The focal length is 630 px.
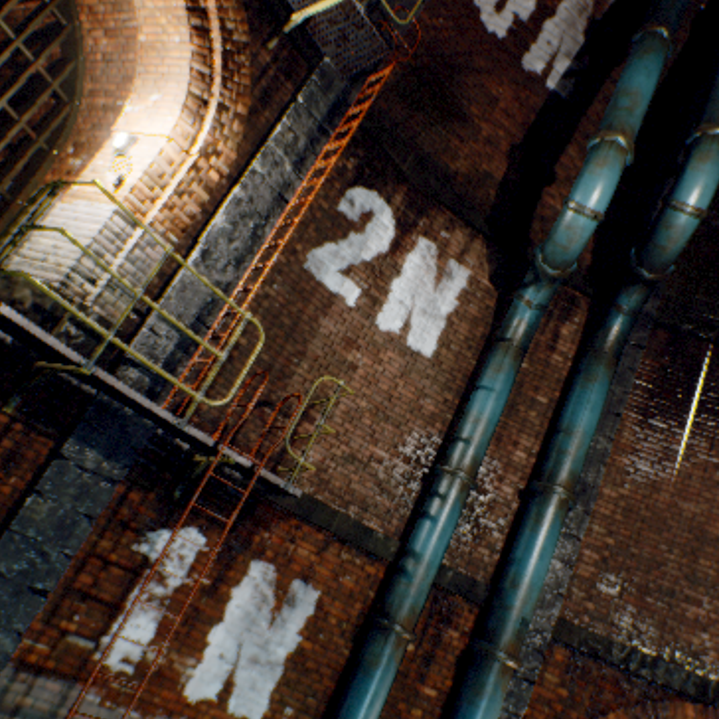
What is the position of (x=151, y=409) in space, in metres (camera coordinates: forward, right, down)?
(5.90, -1.85, 0.48)

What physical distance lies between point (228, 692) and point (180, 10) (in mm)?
7485

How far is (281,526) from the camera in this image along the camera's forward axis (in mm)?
7596

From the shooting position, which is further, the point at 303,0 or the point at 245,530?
the point at 303,0

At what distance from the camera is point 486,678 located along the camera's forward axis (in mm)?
6950

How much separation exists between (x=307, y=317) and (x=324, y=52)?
3365mm

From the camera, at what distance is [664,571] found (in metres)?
7.82

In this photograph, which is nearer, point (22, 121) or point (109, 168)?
point (109, 168)

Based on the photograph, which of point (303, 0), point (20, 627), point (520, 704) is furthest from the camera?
point (303, 0)

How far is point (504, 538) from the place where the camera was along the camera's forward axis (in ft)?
26.9

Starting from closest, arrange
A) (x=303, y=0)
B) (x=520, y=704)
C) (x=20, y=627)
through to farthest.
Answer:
(x=20, y=627)
(x=520, y=704)
(x=303, y=0)

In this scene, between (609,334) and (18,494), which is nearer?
(18,494)

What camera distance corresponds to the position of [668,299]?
9.67 meters

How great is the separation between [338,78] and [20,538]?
257 inches

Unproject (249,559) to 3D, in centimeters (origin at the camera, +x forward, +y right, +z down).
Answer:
(737, -125, 237)

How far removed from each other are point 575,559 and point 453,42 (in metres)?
7.71

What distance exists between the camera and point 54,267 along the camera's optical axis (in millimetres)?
6676

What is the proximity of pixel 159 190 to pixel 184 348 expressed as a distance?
5.65 feet

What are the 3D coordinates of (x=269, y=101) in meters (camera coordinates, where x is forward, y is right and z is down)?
(8.11, -1.05, -3.11)

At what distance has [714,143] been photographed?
7452mm

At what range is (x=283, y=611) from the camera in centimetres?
738

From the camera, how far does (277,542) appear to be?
7.54 meters

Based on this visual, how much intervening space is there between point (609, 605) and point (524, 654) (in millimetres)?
1337
